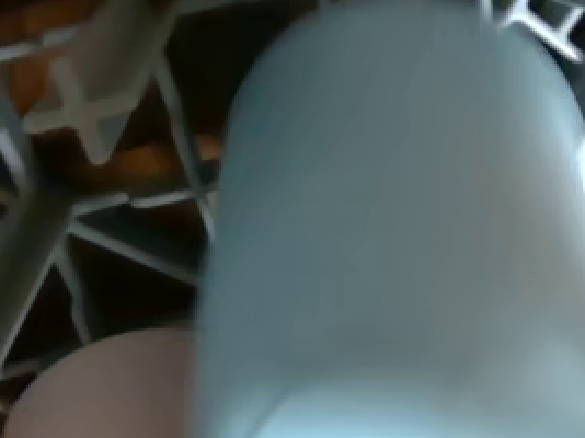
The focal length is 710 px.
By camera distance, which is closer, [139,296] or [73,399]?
[73,399]

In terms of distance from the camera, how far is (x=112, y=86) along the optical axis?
0.099 meters

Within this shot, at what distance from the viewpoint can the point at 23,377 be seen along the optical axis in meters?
0.198

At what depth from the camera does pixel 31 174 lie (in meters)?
0.175

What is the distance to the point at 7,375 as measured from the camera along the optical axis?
19.5 centimetres

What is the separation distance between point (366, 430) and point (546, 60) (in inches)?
4.13

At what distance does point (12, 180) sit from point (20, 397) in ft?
0.174

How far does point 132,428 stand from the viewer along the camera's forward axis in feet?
0.517

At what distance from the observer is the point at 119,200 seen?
180 millimetres

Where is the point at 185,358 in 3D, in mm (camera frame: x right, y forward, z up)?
(-25, 176, -34)

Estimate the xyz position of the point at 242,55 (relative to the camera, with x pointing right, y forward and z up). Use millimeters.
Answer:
(-11, 177, 38)

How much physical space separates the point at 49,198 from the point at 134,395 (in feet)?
0.160

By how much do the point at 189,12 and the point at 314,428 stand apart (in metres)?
0.102

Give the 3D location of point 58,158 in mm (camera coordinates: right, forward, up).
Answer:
(-54, 181, 14)

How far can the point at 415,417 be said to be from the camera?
9.9 cm

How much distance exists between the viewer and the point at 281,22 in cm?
17.4

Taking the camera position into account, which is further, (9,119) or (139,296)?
(139,296)

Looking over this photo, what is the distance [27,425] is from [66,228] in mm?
48

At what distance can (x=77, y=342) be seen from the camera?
0.643ft

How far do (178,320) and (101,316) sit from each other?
0.019 m
